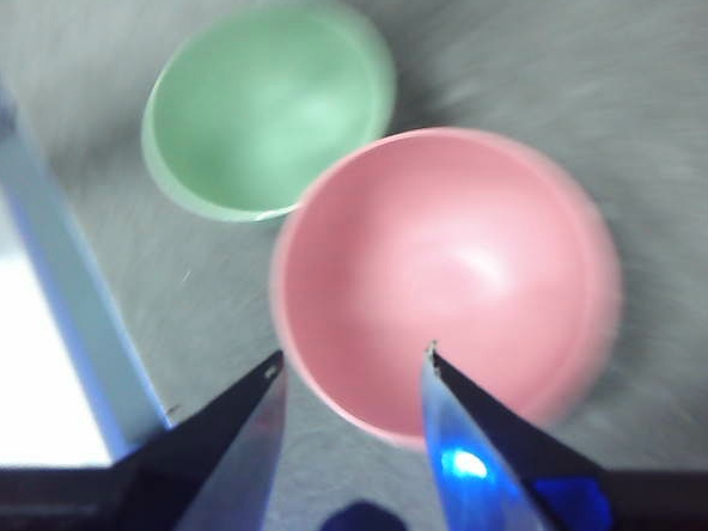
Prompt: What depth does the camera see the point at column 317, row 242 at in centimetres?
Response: I'd estimate 28.1cm.

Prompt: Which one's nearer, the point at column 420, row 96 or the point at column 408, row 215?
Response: The point at column 408, row 215, it seems.

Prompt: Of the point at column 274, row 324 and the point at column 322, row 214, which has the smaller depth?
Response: I'd say the point at column 322, row 214.

